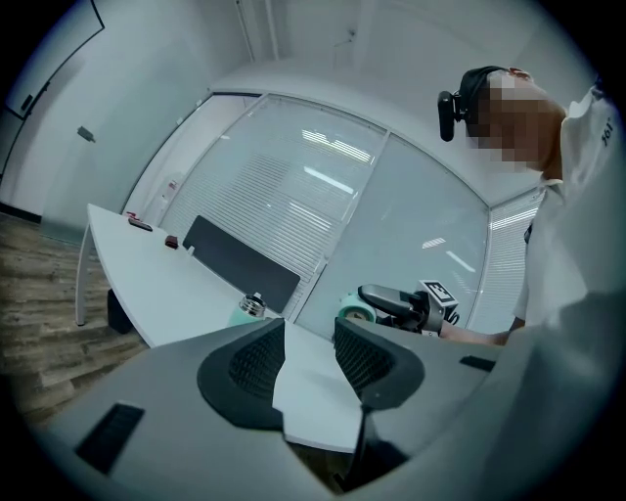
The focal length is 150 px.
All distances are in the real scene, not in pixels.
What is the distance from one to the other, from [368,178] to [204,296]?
46.23 inches

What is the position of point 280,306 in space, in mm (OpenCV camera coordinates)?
(-182, 330, 784)

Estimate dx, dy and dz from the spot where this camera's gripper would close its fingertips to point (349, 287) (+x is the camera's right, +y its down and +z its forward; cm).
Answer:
(20.8, 17.7, 72.7)

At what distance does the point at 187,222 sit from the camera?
2.899ft

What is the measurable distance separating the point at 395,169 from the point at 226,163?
4.280ft

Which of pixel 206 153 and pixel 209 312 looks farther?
pixel 206 153

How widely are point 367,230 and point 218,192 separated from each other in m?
1.06

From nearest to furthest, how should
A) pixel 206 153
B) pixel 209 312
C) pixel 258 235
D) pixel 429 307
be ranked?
pixel 429 307
pixel 209 312
pixel 258 235
pixel 206 153

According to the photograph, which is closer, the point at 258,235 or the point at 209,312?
the point at 209,312

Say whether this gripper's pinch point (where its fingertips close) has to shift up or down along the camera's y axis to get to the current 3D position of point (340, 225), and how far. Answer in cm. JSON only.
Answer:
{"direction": "up", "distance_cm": 19.1}

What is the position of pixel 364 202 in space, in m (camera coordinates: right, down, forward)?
(0.339, -0.302, 0.921)

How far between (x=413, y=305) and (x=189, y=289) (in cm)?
73.8

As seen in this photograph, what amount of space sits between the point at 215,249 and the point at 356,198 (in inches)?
37.69

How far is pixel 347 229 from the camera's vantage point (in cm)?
89.0

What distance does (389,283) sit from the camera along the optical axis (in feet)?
2.77

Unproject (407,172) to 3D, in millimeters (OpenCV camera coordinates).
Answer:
(742, -592, 973)

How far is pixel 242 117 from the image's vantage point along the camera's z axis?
41.30 inches

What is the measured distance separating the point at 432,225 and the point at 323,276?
2.919 feet

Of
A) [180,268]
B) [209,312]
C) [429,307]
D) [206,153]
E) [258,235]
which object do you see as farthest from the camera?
[206,153]

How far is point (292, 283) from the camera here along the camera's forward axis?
80.3 centimetres

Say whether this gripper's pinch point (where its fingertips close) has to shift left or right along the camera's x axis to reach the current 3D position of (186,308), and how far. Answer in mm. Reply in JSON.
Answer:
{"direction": "left", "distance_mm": 433}

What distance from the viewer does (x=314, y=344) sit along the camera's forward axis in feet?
2.17

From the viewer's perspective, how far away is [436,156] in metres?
0.99

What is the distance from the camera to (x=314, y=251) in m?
0.86

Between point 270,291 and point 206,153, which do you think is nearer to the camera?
point 270,291

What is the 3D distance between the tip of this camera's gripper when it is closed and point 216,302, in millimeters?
631

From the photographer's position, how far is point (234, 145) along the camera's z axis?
990mm
